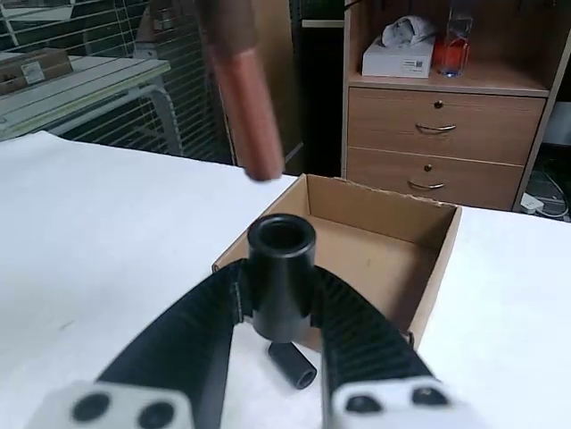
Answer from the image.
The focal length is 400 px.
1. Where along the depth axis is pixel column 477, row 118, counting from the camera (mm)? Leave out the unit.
1073
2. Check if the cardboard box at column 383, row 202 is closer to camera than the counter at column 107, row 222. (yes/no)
yes
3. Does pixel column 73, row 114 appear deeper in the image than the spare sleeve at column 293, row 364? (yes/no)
yes
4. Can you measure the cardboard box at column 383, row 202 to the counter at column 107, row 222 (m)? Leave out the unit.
0.301
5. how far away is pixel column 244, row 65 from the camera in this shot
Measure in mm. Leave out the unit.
80
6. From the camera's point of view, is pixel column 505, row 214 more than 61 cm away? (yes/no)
no
